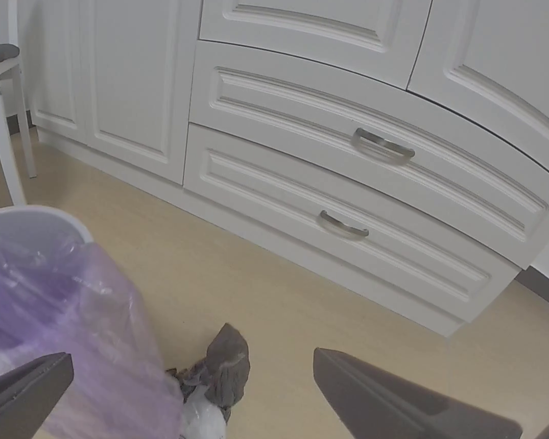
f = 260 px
1. Which object lies further away from the lens, the surface at (111, 301) or the surface at (167, 288)?
surface at (167, 288)
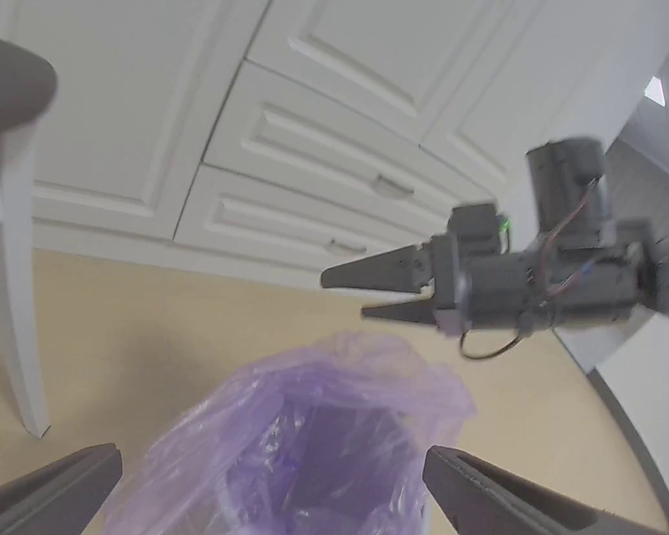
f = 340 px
2. Which object lies further away from the lens, the surface at (498, 176) or the surface at (357, 186)?
surface at (498, 176)
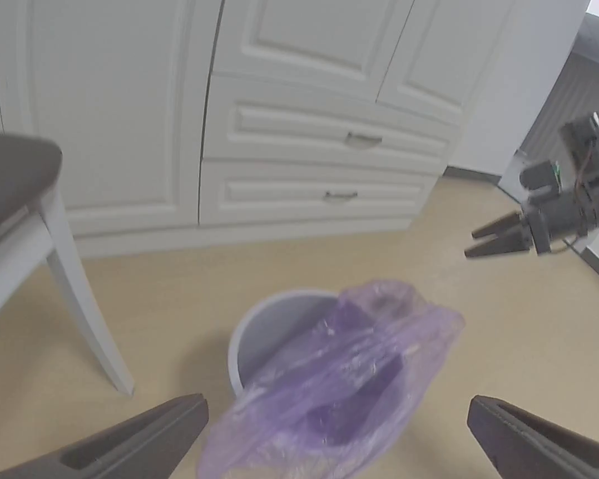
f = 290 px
3. Which object lies further away from the lens, the surface at (463, 177) or the surface at (485, 75)?
surface at (463, 177)
